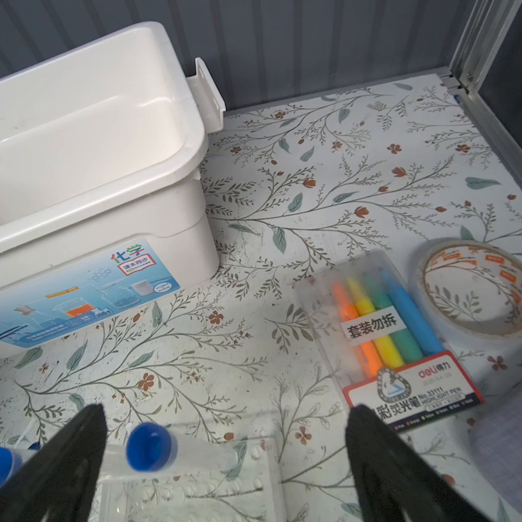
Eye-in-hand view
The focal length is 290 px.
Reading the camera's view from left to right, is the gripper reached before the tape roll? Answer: Yes
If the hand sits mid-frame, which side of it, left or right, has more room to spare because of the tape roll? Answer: Left
